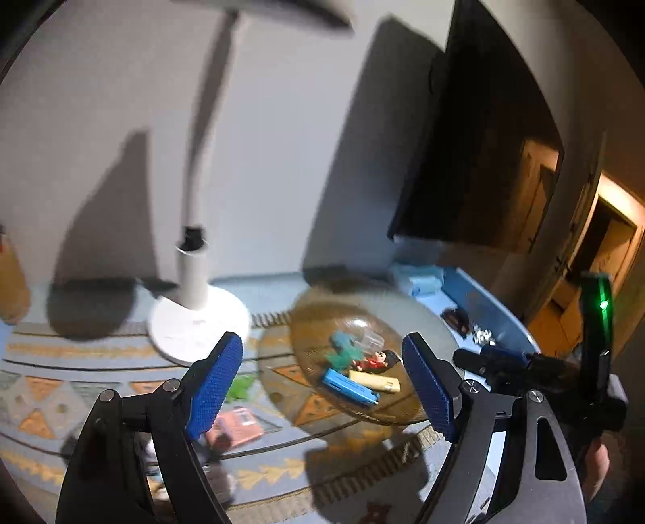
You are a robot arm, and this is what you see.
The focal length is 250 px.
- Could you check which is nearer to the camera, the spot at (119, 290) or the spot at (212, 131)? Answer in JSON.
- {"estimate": "spot at (212, 131)"}
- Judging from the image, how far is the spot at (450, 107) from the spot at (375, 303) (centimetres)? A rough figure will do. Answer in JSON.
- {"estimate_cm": 37}
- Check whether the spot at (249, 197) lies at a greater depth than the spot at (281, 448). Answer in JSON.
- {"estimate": true}
